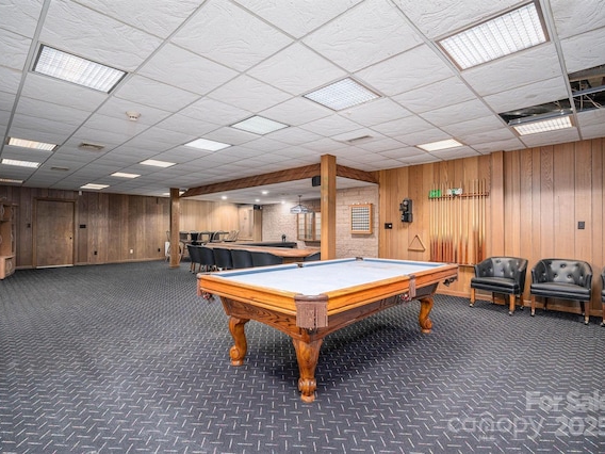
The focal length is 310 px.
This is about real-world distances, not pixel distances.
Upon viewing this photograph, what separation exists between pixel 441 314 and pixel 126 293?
5.93m

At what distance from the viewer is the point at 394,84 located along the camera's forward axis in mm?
3151

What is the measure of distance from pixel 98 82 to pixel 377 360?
13.0ft

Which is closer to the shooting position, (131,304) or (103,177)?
(131,304)

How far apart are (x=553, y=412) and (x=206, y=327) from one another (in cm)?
366

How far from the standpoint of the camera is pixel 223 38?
2350 millimetres

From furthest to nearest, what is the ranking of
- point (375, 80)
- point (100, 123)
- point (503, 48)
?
1. point (100, 123)
2. point (375, 80)
3. point (503, 48)

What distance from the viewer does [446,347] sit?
11.7 ft

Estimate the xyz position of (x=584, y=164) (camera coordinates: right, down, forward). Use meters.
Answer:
(4.56, -1.01, 5.16)

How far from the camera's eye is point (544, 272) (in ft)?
17.1

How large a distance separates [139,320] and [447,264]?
4.38m

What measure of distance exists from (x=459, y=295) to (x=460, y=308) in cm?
107

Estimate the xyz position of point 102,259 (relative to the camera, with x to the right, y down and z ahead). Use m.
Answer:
(-7.60, 1.23, 11.64)

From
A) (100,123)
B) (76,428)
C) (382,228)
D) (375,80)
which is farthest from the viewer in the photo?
(382,228)

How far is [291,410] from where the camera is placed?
229 cm

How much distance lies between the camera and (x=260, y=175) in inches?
323

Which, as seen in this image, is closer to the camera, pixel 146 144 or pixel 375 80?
pixel 375 80

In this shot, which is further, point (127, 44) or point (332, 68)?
point (332, 68)

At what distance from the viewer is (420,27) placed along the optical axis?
2266mm

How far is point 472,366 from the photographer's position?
309 centimetres

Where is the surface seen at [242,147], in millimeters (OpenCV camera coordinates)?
(-1067, -1399, 5459)

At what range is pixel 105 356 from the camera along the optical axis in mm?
3184

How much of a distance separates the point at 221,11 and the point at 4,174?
29.6ft
